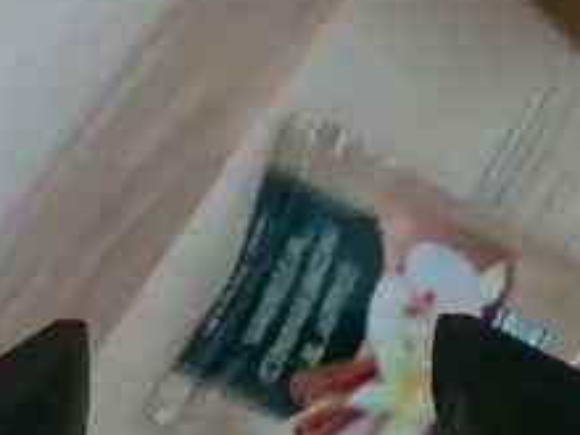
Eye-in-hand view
Question: Estimate the camera's range to the surface at (x=85, y=217). Give it in cm. No need to be exact. Just the number.
Answer: 16

Question: What's the depth to the surface at (x=359, y=185)? Give it in cm. No need to be exact. Just the number.
Answer: 17

Question: camera to the surface at (x=214, y=151) distance pls
Give it in cm. No need to be exact. Just the number.
Answer: 17

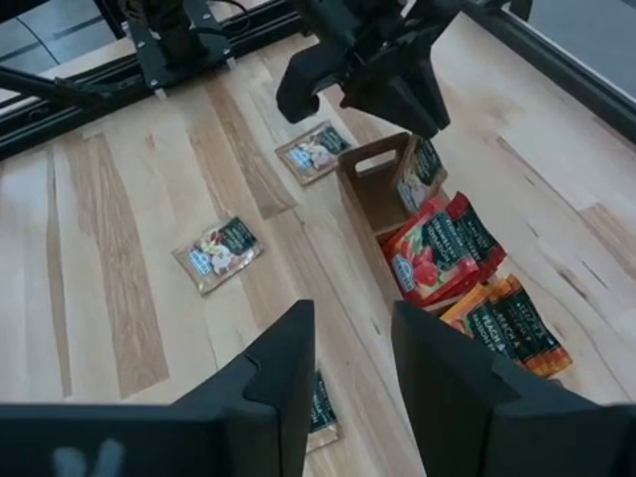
Question: Estimate the camera's range to the surface at (x=627, y=204). Give it in cm. No need to be exact. Just the number.
Answer: 39

Question: What's the depth to the surface at (x=297, y=154)? Give it in cm. No need to be exact. Just the number.
Answer: 49

Question: camera to the surface at (x=506, y=300) distance pls
Give it in cm. No need to be exact. Just the number.
Answer: 29

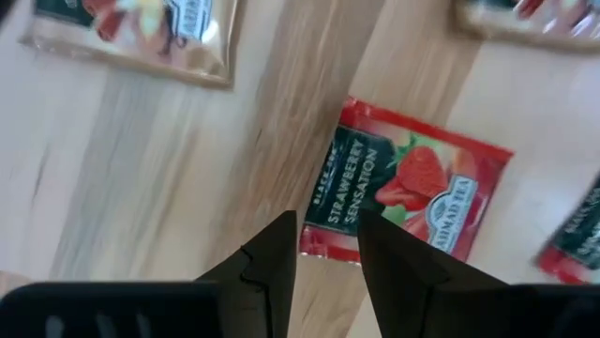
Question: Estimate the camera's range to the surface at (x=217, y=244). Give it in cm. No need to be exact. Just the number.
Answer: 13

Question: What's the depth to the surface at (x=82, y=155)? Give it in cm. No need to be exact. Just the number.
Answer: 12

Question: camera to the surface at (x=75, y=199) distance pls
Give it in cm. No need to be exact. Just the number.
Answer: 12

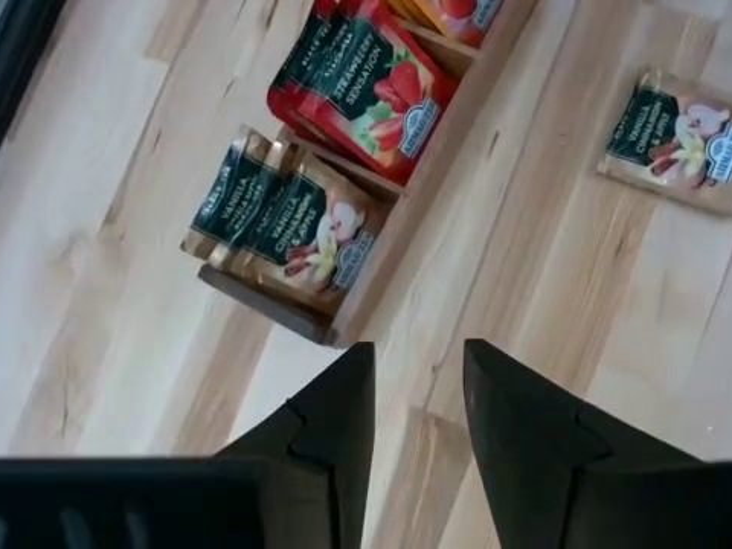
Question: Estimate the camera's range to the surface at (x=696, y=153). Give it in cm. No need to be exact. Just the number.
Answer: 26

Question: What's the depth to the surface at (x=719, y=145)? Give it in cm. No need to be exact. Just the number.
Answer: 26

Question: camera to the surface at (x=351, y=382) distance pls
Give it in cm. No need to be exact. Just the number.
Answer: 8

